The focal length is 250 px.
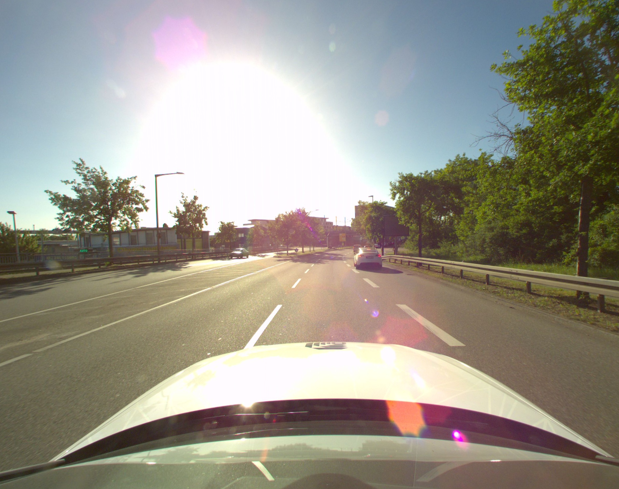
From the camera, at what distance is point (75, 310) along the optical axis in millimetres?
6768

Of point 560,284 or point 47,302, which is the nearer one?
point 560,284

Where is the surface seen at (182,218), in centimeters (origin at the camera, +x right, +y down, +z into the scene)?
(-1503, -305, 3075)

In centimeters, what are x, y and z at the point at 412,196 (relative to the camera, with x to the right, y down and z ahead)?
(703, -319, 1662)

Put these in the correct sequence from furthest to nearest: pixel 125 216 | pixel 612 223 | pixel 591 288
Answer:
pixel 125 216 > pixel 612 223 > pixel 591 288

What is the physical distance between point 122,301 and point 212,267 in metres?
13.7

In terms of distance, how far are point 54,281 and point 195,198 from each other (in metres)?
20.3

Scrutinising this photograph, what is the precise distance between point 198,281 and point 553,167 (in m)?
13.8

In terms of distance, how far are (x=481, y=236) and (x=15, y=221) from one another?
40545mm

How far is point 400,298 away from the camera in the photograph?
7556mm

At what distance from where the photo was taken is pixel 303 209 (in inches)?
2144

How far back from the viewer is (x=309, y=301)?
737cm

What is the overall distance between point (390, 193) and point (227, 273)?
41.2 feet

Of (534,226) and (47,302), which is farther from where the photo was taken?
(534,226)

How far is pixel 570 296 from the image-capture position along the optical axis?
591 centimetres

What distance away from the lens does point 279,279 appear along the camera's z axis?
12.8 m

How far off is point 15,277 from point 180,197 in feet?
60.3

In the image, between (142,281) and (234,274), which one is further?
(234,274)

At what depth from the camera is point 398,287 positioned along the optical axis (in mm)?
9782

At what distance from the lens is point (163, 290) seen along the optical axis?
9.75 meters

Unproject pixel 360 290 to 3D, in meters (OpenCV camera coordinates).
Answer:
(1.93, 1.69, 9.22)

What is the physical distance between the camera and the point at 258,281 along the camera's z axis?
1193cm

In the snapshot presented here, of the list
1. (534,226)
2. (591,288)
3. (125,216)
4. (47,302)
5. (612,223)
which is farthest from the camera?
(125,216)
